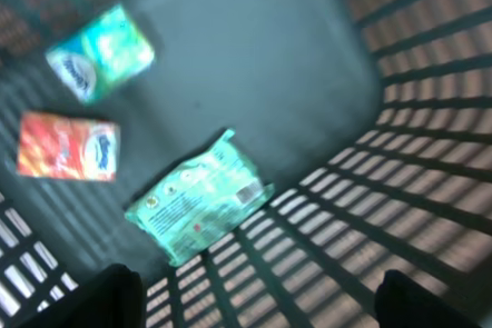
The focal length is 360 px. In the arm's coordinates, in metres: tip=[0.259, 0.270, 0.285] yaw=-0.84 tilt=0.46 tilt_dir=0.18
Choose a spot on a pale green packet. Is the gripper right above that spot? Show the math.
Pale green packet: pixel (213, 191)
Going straight down, the gripper lands at: (186, 177)
Error right in the picture: about 0.024 m
Error up in the picture: about -0.014 m
Picture right, in the arm's axes = (cos(yaw), sin(yaw)) = (cos(-0.84), sin(-0.84)) = (0.667, -0.745)
Picture up, in the arm's axes = (-sin(yaw), cos(yaw)) = (0.745, 0.667)
Move = error right * picture right + error up * picture up = 0.024 * (0.667, -0.745) + (-0.014) * (0.745, 0.667) = (0.006, -0.027) m
New position = tip + move = (0.259, 0.270) + (0.006, -0.027) = (0.265, 0.243) m
Distance to move = sqrt(0.006^2 + (-0.027)^2) = 0.028 m
Lined up (within 0.02 m)? 0.028 >= 0.02, so no
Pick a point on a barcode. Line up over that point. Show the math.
Barcode: pixel (252, 190)
Going straight down, the gripper lands at: (186, 177)
Error right in the picture: about 0.062 m
Error up in the picture: about -0.014 m
Picture right, in the arm's axes = (cos(yaw), sin(yaw)) = (cos(-0.84), sin(-0.84)) = (0.667, -0.745)
Picture up, in the arm's axes = (-sin(yaw), cos(yaw)) = (0.745, 0.667)
Move = error right * picture right + error up * picture up = 0.062 * (0.667, -0.745) + (-0.014) * (0.745, 0.667) = (0.031, -0.056) m
New position = tip + move = (0.259, 0.270) + (0.031, -0.056) = (0.290, 0.214) m
Distance to move = sqrt(0.031^2 + (-0.056)^2) = 0.064 m
Already lined up (within 0.02 m)? 0.064 >= 0.02, so no
